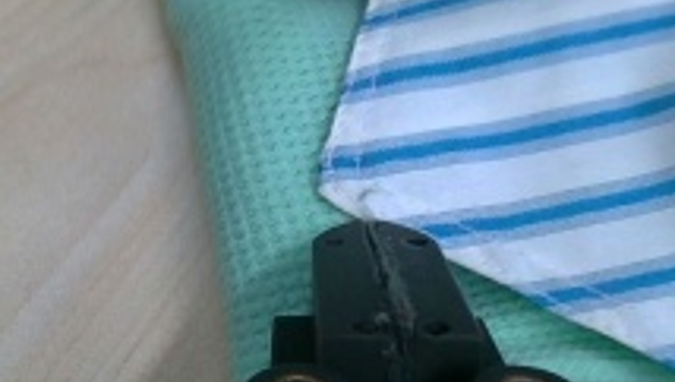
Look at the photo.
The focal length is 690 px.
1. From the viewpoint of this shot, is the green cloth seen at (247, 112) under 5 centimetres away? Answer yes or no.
No
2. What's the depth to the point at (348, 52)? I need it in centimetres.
11 centimetres
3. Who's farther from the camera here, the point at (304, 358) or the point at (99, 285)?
The point at (99, 285)
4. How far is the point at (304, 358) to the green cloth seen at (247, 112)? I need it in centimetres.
4 centimetres
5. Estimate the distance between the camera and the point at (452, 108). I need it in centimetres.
11 centimetres
